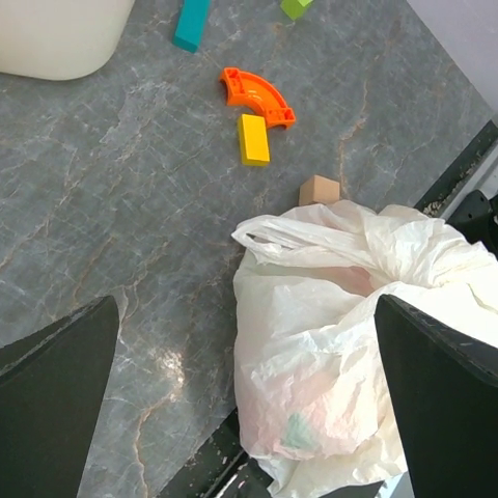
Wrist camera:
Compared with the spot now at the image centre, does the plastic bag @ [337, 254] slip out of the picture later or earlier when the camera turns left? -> earlier
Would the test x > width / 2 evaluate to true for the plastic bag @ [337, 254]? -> yes
